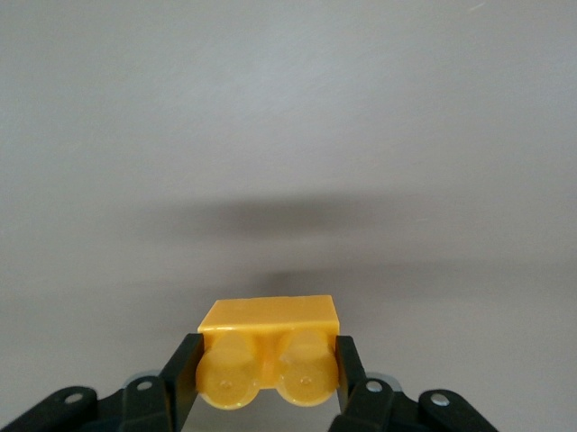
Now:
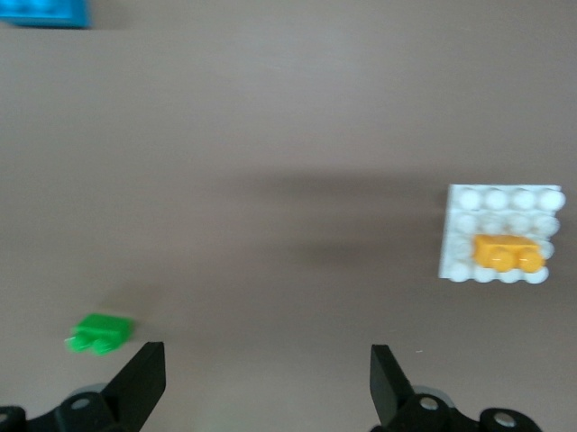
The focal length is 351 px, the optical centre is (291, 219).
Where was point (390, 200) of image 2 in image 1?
out of view
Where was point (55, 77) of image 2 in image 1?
[84, 49]
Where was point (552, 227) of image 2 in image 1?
out of view
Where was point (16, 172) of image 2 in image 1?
[13, 221]
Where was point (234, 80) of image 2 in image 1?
[400, 31]
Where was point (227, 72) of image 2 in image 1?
[388, 18]
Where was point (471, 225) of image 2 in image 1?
out of view
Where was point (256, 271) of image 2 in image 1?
[427, 342]
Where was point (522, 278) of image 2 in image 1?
out of view
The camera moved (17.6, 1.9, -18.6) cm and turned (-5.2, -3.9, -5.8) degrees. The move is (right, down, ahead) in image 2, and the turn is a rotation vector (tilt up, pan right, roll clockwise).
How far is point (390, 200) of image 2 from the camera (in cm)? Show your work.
Same point in image 1: out of view, so can't triangulate
Depth ≈ 44.4 cm
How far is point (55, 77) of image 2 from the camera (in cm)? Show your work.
Same point in image 1: (84, 49)
Lens distortion: small
With the camera's turn undone = (84, 49) rotated by (5.2, 3.9, 5.8) degrees = (125, -5)
Shift in y = -5 − 77 = -82 px
Pixels from centre = -5 − 219 = -224 px
Depth = (focal length × move down − pixels from centre × move ahead) ÷ shift = (351 × 1.9 − (-224) × (-18.6)) ÷ (-82) = (666.9 − 4166.4) ÷ (-82) = -3499.5 ÷ (-82) = 42.7 cm
